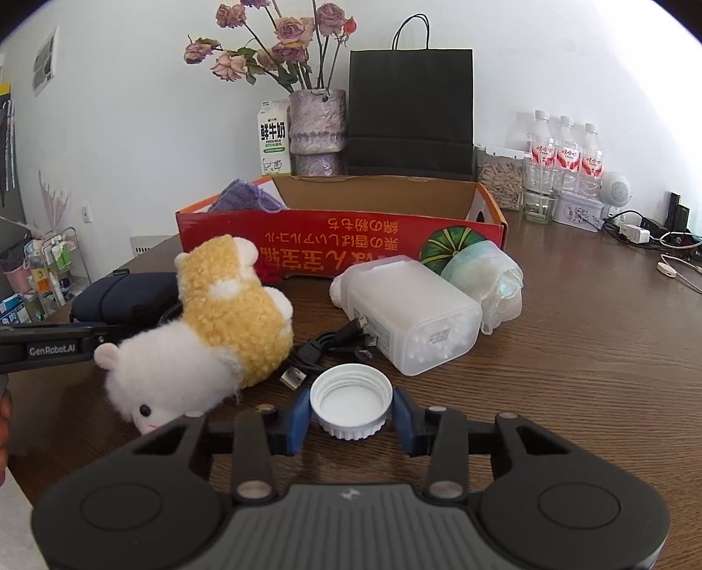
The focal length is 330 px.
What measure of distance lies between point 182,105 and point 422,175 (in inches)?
31.01

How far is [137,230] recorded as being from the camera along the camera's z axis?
1.079 m

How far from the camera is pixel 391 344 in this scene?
193mm

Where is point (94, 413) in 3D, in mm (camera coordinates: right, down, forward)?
(-176, 67, 164)

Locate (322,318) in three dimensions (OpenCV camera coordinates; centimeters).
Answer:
(-2.4, 0.2, 25.8)

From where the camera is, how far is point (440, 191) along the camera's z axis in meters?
0.438

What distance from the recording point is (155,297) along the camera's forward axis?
24.1cm

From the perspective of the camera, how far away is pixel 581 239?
45.7 cm

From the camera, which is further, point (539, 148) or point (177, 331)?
point (539, 148)

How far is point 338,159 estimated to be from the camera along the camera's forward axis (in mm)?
668

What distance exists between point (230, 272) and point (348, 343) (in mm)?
85

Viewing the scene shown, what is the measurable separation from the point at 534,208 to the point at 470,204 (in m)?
0.199

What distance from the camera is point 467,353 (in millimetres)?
216

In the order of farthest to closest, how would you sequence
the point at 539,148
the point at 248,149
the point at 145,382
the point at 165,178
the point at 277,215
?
1. the point at 165,178
2. the point at 248,149
3. the point at 539,148
4. the point at 277,215
5. the point at 145,382

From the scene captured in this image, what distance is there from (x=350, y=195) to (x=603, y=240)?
1.564ft

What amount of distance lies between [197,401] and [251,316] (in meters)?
0.054

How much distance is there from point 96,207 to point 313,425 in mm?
1575

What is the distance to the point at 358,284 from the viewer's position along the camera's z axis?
22.3 cm

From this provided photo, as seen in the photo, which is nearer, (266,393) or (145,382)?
(145,382)

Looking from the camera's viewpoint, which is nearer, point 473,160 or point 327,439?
point 327,439

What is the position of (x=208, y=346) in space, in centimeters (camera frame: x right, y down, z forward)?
(-7.3, 1.5, 15.5)

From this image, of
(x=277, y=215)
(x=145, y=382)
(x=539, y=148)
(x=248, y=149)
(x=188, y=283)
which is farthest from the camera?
(x=248, y=149)

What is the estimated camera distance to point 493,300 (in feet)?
0.656
